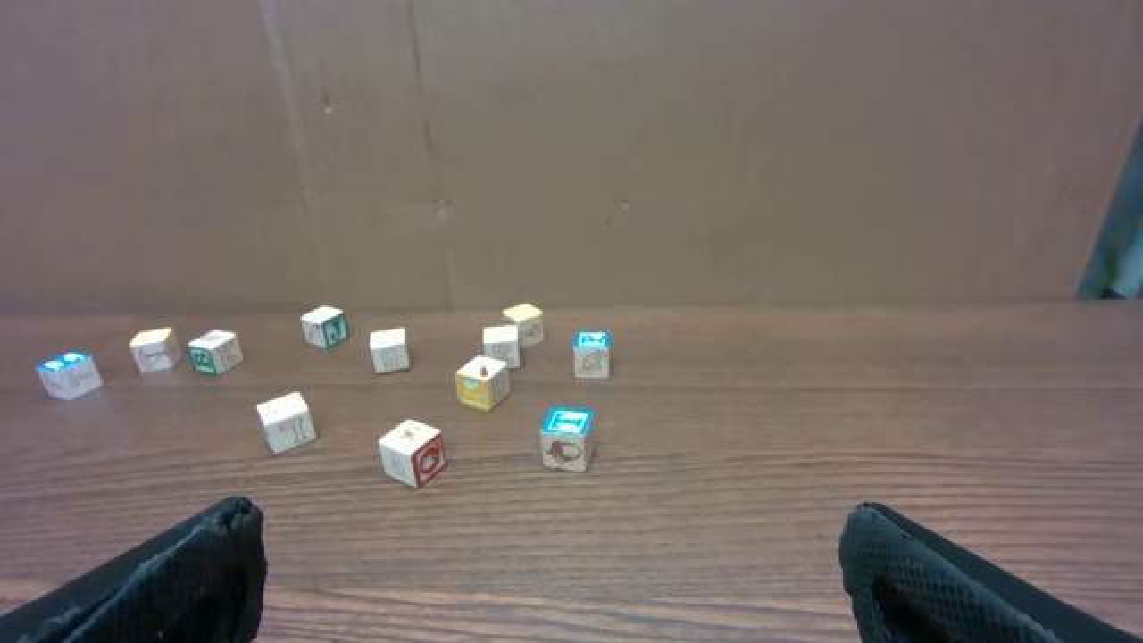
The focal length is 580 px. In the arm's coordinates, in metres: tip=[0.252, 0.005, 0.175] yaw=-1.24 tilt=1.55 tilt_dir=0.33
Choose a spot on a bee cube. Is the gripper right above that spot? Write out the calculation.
Bee cube: pixel (565, 440)
Where the gripper would land: below the picture
Offset right in the picture: about -0.009 m
Offset up in the picture: about 0.242 m
Picture right, in the arm's axes = (cos(yaw), sin(yaw)) = (cos(-1.24), sin(-1.24)) = (0.325, -0.946)
Picture up, in the arm's axes = (-sin(yaw), cos(yaw)) = (0.946, 0.325)
Move = offset right * picture right + offset up * picture up = -0.009 * (0.325, -0.946) + 0.242 * (0.946, 0.325) = (0.226, 0.087) m
Goal = tip + move = (0.252, 0.005) + (0.226, 0.087) = (0.478, 0.092) m
Distance to move = sqrt(0.226^2 + 0.087^2) = 0.242 m
Lined up (within 0.02 m)? 0.242 >= 0.02, so no
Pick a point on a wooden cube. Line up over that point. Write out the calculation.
Wooden cube: pixel (411, 447)
Where the gripper would land: below the picture
Offset right in the picture: about -0.108 m
Offset up in the picture: about 0.233 m
Picture right, in the arm's axes = (cos(yaw), sin(yaw)) = (cos(-1.24), sin(-1.24)) = (0.325, -0.946)
Picture up, in the arm's axes = (-sin(yaw), cos(yaw)) = (0.946, 0.325)
Move = offset right * picture right + offset up * picture up = -0.108 * (0.325, -0.946) + 0.233 * (0.946, 0.325) = (0.185, 0.178) m
Goal = tip + move = (0.252, 0.005) + (0.185, 0.178) = (0.437, 0.183) m
Distance to move = sqrt(0.185^2 + 0.178^2) = 0.257 m
Lined up already (within 0.02 m)? 0.257 >= 0.02, so no
